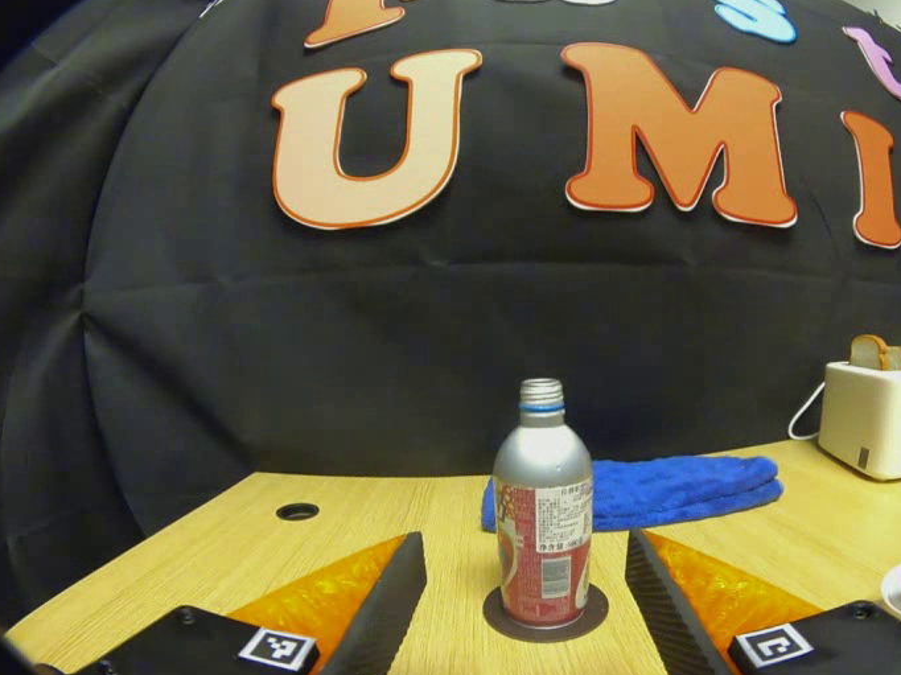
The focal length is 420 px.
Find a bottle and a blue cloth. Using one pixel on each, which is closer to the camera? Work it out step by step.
Bottle: at (540, 476), depth ≈ 19.1 cm
Blue cloth: at (657, 492), depth ≈ 36.5 cm
Compare the depths: 19.1 < 36.5
Closer: bottle
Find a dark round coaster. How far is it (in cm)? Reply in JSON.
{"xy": [517, 630], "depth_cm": 21.0}
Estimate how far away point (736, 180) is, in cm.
42.2
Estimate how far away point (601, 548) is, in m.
0.307
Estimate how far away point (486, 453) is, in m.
0.489
